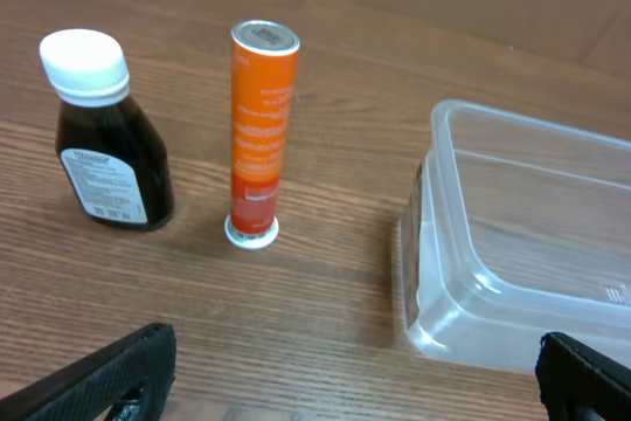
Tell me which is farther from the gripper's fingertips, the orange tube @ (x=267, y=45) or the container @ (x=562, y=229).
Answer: container
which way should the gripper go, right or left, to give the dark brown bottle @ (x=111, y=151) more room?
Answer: right
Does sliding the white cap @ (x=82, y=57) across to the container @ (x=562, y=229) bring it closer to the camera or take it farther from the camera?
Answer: farther
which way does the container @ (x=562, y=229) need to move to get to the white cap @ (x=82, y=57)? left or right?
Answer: left
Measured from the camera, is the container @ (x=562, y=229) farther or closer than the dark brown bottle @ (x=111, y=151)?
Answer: farther
